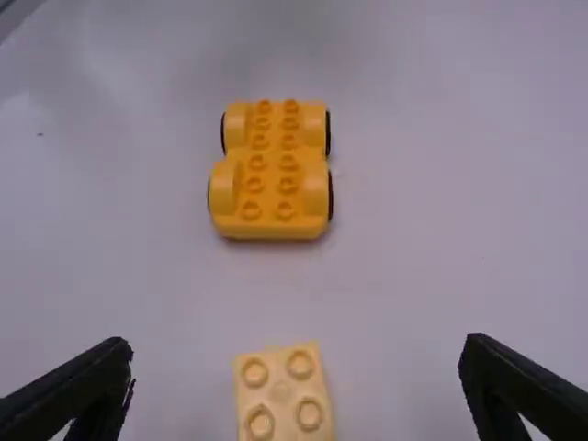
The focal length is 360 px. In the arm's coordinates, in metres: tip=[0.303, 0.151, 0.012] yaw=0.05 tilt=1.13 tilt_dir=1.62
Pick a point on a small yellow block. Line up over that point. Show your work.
Small yellow block: at (286, 396)
Spot straight below the gripper: (298, 393)
Error right in the picture ≈ -0.004 m
Error up in the picture ≈ -0.001 m
Picture right, in the arm's axes = (cos(yaw), sin(yaw)) = (cos(0.05), sin(0.05)) = (0.999, 0.050)
Picture up, in the arm's axes = (-sin(yaw), cos(yaw)) = (-0.050, 0.999)
Move = error right × picture right + error up × picture up = -0.004 × (0.999, 0.050) + (-0.001) × (-0.050, 0.999) = (-0.004, -0.001) m
New position = tip + move = (0.303, 0.151) + (-0.004, -0.001) = (0.299, 0.150) m
Length of the move = √((-0.004)² + (-0.001)²) = 0.004 m
Lined up before the move (within 0.02 m)? 0.004 < 0.02, so yes
